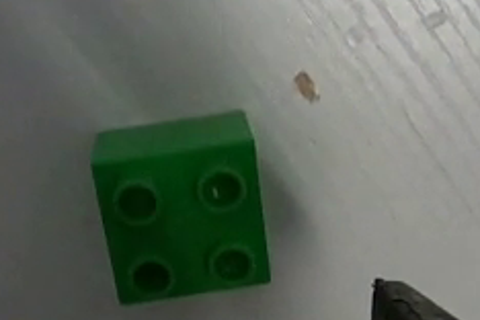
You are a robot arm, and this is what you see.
(1) In the real world, how wide is the green lego near (177, 179)?
Solution: 0.030 m
